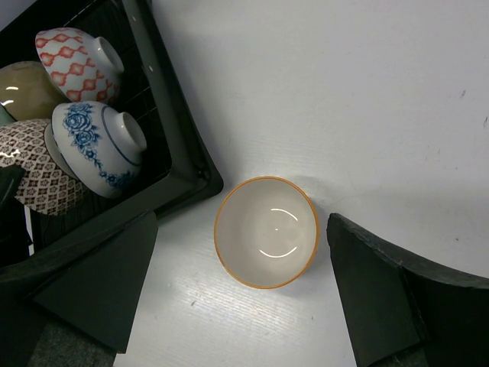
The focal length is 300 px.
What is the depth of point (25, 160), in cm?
29.6
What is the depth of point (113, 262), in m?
0.104
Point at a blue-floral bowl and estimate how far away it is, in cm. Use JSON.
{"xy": [99, 145], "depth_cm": 30.0}
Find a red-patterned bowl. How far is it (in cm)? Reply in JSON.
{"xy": [77, 61], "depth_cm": 34.7}
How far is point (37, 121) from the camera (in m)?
0.322
